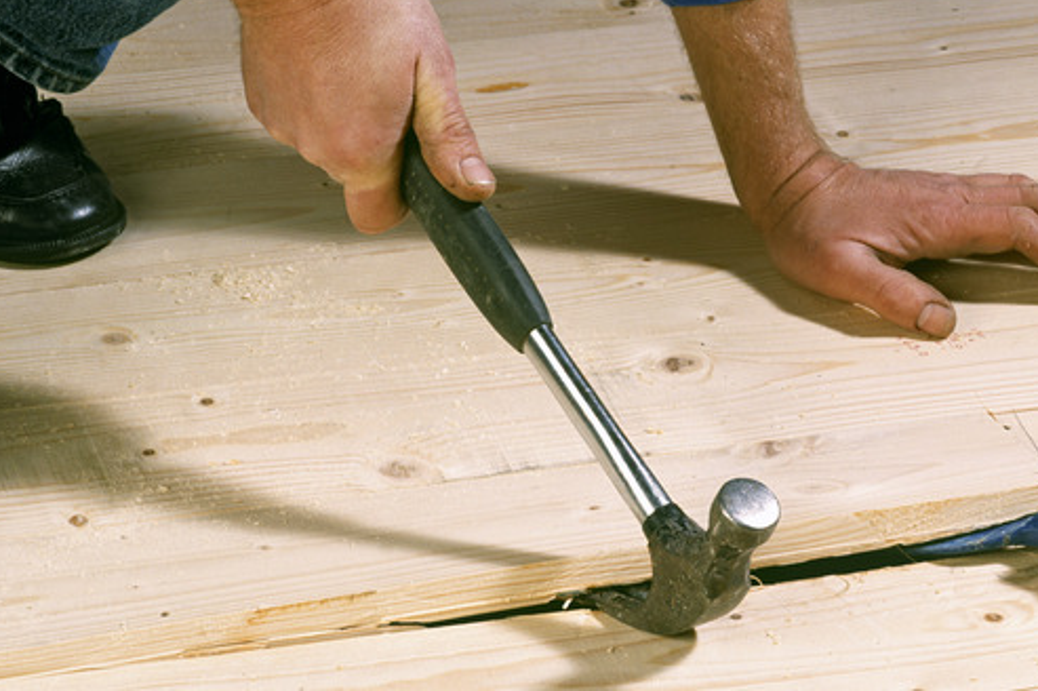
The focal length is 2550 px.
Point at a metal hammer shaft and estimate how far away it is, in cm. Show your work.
Pixel: (596, 424)
Opposite edges: (531, 331), (655, 512)
Apparent span = sqrt((655 - 531)^2 + (512 - 331)^2) = 219 px
Physical span: about 10.1 cm
Distance from the camera = focal length * physical span / apparent span = 2550 * 10.1 / 219 = 117.6 cm
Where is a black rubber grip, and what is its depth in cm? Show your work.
Pixel: (474, 251)
Opposite edges: (407, 135), (531, 331)
Apparent span = sqrt((531 - 407)^2 + (331 - 135)^2) = 232 px
Physical span: about 10.7 cm
Distance from the camera = focal length * physical span / apparent span = 2550 * 10.7 / 232 = 117.6 cm
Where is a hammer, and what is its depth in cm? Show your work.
Pixel: (666, 527)
Opposite edges: (409, 135), (729, 611)
Apparent span = sqrt((729 - 409)^2 + (611 - 135)^2) = 574 px
Physical span: about 26.4 cm
Distance from the camera = focal length * physical span / apparent span = 2550 * 26.4 / 574 = 117.3 cm
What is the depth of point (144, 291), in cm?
145.2
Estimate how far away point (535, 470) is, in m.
1.309
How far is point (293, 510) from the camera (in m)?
1.282
